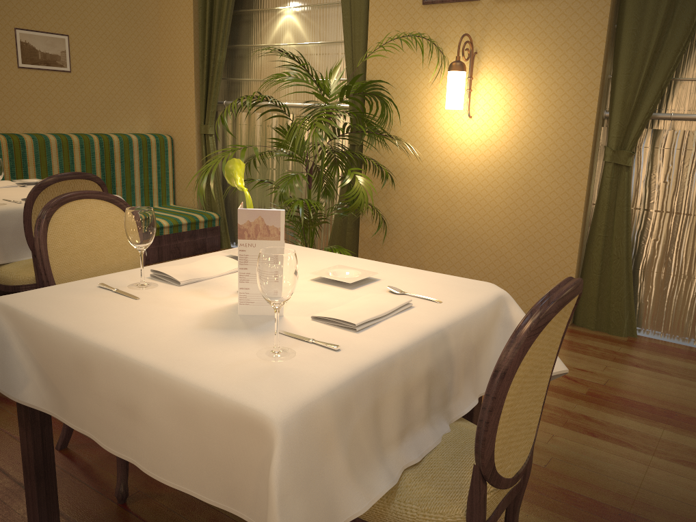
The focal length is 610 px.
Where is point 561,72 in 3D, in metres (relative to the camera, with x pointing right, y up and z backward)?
(1.29, 1.14, -3.66)

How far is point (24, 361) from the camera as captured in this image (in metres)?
1.53

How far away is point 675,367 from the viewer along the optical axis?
3.29 meters

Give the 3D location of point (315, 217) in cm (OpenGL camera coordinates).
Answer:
(-21, 28, -396)

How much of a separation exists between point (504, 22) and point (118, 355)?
3.37 m

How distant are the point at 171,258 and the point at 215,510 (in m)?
3.50

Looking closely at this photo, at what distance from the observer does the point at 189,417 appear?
3.83 ft

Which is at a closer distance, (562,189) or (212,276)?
(212,276)

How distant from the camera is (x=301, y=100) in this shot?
5.12 metres

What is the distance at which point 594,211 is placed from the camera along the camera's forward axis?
376 centimetres

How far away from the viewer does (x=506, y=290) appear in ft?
13.4

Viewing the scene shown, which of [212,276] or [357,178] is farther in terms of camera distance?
[357,178]

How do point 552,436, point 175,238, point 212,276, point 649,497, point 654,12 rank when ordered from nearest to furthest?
point 212,276
point 649,497
point 552,436
point 654,12
point 175,238

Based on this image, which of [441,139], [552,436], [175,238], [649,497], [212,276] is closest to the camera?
[212,276]

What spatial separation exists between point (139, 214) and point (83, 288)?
0.27 m

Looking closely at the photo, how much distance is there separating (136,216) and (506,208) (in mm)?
2853

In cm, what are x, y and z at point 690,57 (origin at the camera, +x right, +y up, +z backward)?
(195, 117, -346)

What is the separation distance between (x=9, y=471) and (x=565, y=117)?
3371 millimetres

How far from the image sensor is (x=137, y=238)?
1.69 meters

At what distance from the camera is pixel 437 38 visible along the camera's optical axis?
4083 mm

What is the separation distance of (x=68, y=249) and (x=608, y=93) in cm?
320

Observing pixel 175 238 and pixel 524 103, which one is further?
pixel 175 238

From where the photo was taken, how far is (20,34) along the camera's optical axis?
4.66 metres
